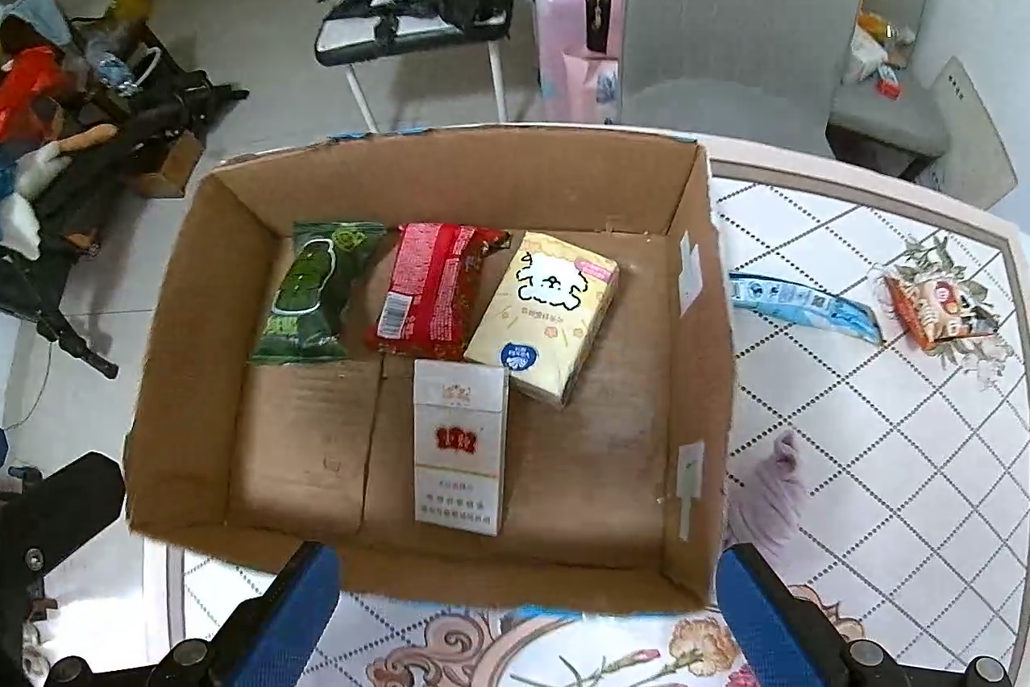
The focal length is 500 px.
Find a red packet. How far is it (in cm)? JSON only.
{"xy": [434, 289], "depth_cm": 31.7}
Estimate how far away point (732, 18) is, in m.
0.547
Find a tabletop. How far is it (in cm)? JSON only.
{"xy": [892, 474], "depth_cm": 30.4}
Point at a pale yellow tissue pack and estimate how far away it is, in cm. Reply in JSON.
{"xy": [542, 313], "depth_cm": 28.7}
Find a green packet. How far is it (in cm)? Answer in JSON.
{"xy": [307, 293], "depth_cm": 29.9}
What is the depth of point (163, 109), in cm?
104.5
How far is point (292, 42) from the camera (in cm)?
135.9
